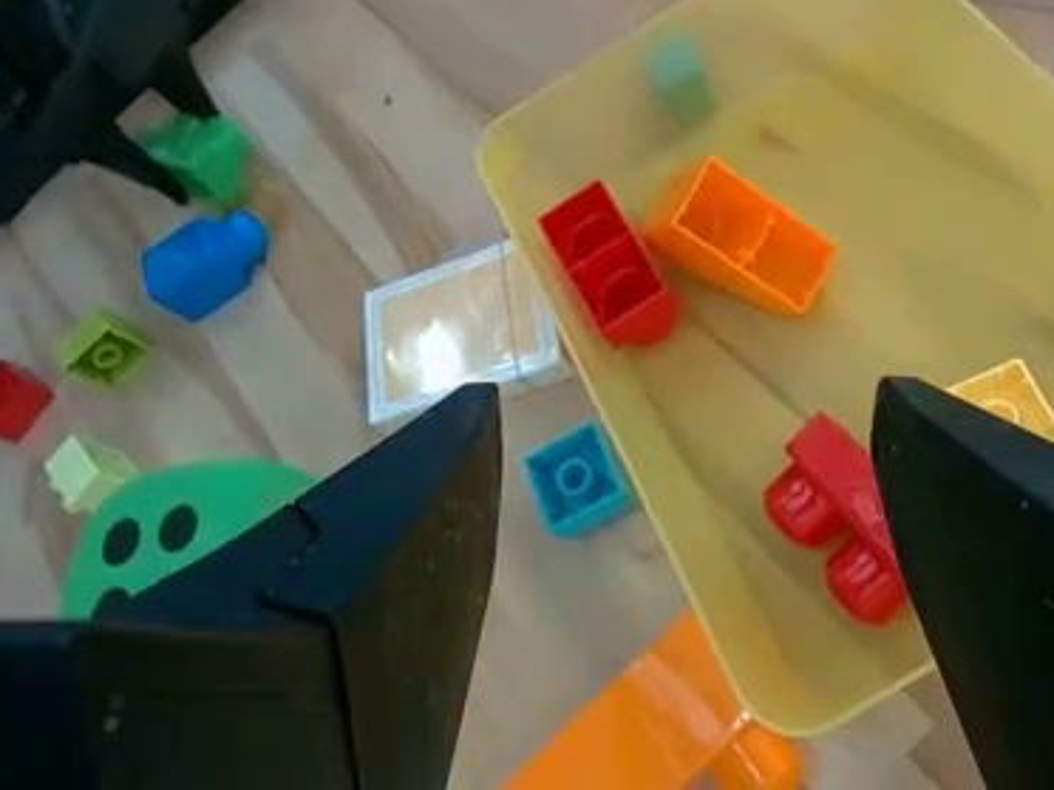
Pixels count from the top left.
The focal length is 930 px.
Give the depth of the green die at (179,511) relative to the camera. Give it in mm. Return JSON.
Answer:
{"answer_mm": 331}
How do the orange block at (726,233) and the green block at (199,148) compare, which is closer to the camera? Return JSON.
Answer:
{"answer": "orange block"}
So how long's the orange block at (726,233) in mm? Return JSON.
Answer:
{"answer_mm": 67}
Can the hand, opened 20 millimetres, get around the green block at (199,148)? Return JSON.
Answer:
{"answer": false}
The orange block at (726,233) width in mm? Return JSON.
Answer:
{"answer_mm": 41}
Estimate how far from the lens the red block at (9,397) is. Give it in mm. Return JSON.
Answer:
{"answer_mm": 482}
